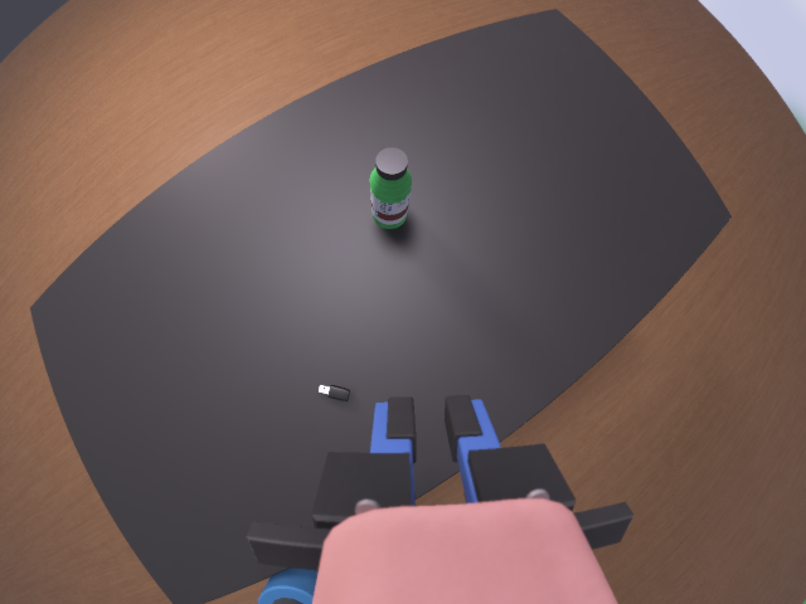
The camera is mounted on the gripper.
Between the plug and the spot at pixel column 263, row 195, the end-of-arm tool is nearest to the plug.
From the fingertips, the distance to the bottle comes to 26.5 centimetres.
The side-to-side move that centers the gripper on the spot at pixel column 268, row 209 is 17.9 centimetres to the left.
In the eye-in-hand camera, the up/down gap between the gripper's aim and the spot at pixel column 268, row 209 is 7.6 centimetres up.
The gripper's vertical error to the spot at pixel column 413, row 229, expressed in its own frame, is 4.6 centimetres up.
